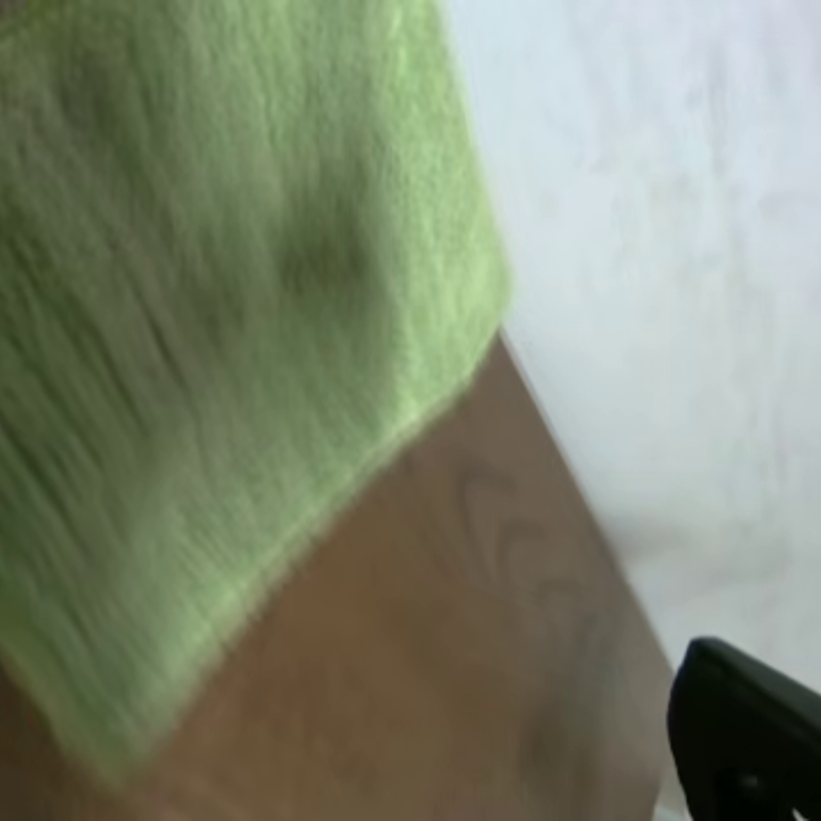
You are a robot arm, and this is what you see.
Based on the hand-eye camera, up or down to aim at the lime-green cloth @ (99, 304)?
up
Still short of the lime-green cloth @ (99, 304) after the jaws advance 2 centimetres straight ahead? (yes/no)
Yes.
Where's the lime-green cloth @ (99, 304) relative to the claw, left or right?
left
